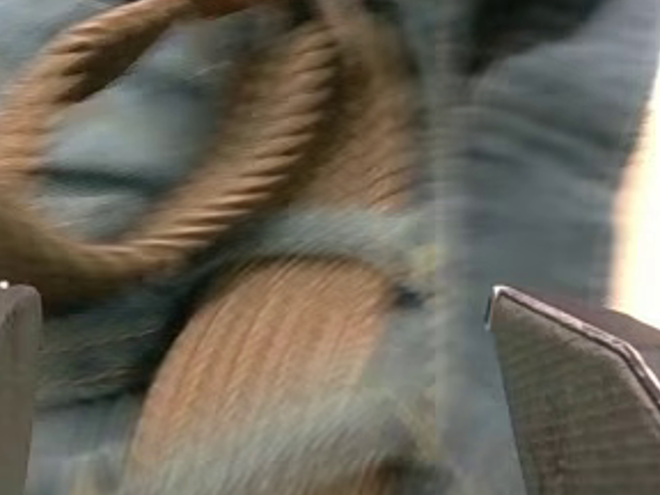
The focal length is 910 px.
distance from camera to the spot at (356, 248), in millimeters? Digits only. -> 158
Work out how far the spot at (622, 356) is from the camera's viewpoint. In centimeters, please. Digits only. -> 8.1
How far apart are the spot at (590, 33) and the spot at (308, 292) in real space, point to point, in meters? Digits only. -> 0.115
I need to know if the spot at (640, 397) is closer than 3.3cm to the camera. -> No.
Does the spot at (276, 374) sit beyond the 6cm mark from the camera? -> Yes.
